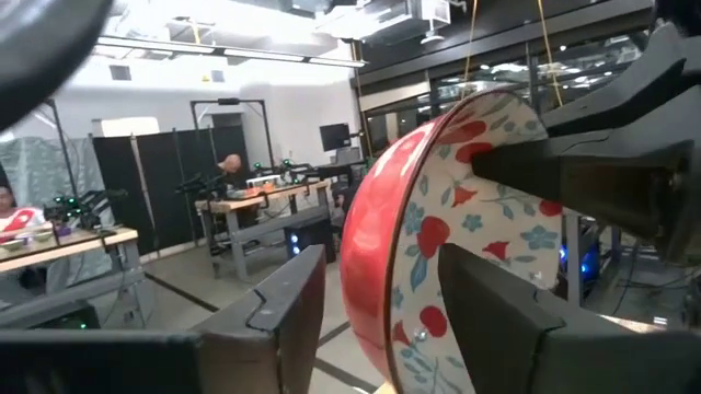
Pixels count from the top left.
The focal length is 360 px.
[request] how far forward must the claw go to be level with the patterned bowl @ x=424, y=206
a. 2.4 in
b. 3.9 in
c. 1.5 in
[reply] a. 2.4 in
[request] lateral delta fingertips to the patterned bowl @ x=424, y=206
a. 0.9 in to the right
b. 0.9 in to the left
[reply] a. 0.9 in to the right
